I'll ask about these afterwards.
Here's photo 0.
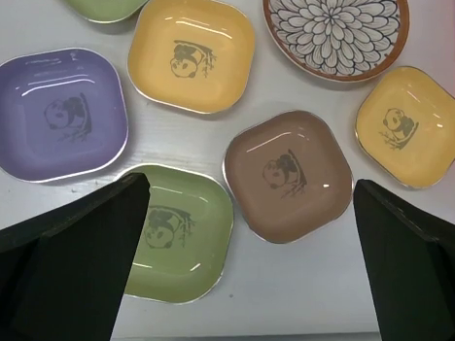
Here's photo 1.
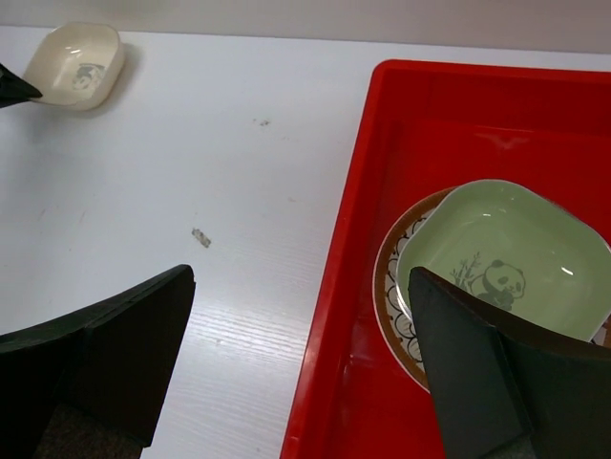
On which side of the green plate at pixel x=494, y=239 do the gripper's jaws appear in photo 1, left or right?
left

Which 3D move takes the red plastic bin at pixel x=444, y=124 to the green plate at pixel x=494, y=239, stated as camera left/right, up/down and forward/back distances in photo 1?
0.6cm to the right; 12.8cm down; 10.8cm back

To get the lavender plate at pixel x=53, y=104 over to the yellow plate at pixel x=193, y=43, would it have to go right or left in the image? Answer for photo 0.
right

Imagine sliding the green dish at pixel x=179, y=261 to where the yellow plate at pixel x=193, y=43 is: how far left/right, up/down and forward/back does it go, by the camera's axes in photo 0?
0.9cm to the right; 26.6cm up; 4.5cm forward

